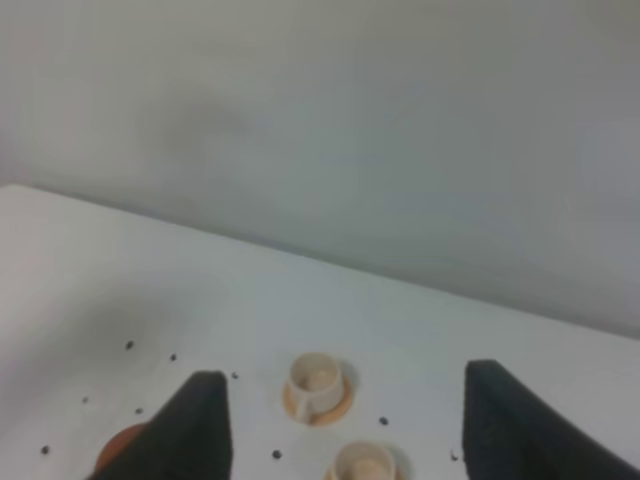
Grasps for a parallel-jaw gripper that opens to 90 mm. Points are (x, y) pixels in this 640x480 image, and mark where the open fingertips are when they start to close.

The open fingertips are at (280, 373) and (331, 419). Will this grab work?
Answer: Yes

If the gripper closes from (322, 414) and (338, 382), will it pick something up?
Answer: No

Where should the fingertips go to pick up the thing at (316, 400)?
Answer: [[283, 378], [342, 405]]

